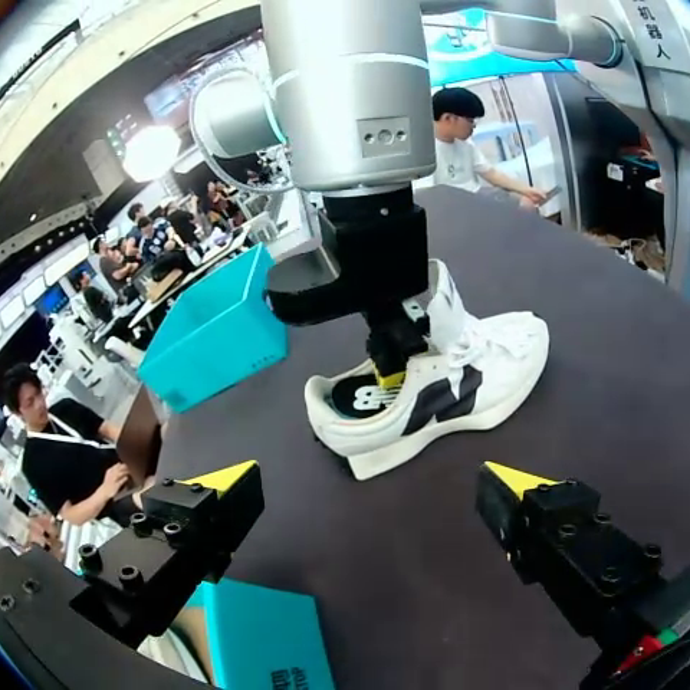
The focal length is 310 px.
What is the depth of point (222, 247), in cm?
194.8
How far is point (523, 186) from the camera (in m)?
1.252
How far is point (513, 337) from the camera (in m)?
0.291
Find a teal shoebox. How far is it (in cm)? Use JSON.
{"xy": [219, 334], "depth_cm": 48.5}
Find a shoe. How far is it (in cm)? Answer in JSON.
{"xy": [480, 367], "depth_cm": 28.5}
